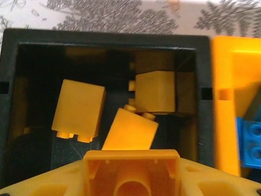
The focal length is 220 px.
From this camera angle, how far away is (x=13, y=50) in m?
0.118

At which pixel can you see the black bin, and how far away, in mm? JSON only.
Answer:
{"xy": [104, 38], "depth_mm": 123}

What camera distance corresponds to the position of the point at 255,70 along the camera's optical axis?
0.156m

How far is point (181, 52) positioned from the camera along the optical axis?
0.417ft

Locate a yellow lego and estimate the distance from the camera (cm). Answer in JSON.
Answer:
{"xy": [132, 183], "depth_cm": 8.0}

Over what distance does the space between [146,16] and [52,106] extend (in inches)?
4.76

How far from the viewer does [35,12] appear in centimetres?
20.4

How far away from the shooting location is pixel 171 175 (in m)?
0.076

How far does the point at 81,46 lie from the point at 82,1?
108 millimetres

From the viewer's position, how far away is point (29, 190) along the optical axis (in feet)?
0.222

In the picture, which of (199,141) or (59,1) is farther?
(59,1)

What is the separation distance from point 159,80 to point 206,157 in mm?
68

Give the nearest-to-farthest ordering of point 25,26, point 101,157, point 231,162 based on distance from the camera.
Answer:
point 101,157 < point 231,162 < point 25,26

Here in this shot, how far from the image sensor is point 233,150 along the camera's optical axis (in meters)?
0.116

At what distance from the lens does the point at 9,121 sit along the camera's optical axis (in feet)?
0.375

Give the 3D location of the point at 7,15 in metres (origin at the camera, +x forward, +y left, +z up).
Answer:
(0.202, 0.118, 0.080)

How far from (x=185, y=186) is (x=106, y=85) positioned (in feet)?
0.443

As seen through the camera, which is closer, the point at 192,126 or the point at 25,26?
the point at 192,126

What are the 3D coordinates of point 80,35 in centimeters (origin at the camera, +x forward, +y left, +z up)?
(12.2, 2.9, 3.6)
